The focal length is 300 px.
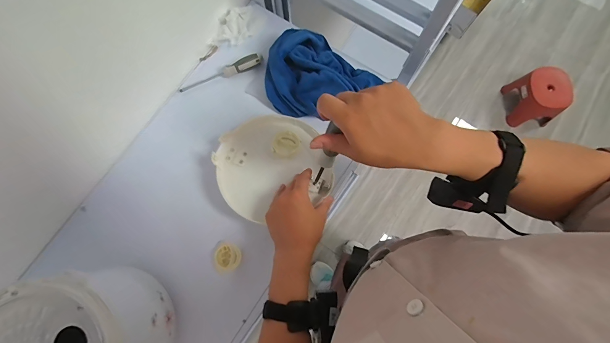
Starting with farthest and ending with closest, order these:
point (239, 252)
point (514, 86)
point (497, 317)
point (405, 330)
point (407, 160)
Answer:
point (514, 86) → point (239, 252) → point (407, 160) → point (405, 330) → point (497, 317)

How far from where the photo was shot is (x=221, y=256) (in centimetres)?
54.8

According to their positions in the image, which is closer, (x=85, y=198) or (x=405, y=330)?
(x=405, y=330)

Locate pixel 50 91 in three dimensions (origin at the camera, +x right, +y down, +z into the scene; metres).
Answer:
(-0.473, -0.149, 0.554)

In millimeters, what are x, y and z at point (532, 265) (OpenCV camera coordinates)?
(182, 75, 238)

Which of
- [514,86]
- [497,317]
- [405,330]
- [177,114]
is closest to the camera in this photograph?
[497,317]

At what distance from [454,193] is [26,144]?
27.91 inches

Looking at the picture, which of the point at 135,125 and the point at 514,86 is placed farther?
the point at 514,86

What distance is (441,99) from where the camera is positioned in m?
1.845

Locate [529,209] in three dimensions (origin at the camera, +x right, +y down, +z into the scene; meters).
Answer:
(0.276, 0.047, 0.366)

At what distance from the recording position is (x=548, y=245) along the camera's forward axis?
0.245 m

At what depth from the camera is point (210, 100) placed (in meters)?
0.628

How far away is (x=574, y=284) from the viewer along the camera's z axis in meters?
0.212

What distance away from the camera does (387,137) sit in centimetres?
31.1

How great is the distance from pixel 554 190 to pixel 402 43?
13.63 inches

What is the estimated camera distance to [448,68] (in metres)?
1.744

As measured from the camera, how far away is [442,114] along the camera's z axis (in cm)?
188.8

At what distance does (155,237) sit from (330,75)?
1.571 ft

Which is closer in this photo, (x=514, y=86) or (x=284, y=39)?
(x=284, y=39)

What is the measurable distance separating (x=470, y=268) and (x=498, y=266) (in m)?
0.027

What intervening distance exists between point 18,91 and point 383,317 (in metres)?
0.685

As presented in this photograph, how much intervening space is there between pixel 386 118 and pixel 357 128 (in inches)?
1.26

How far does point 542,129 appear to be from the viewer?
167.4 cm
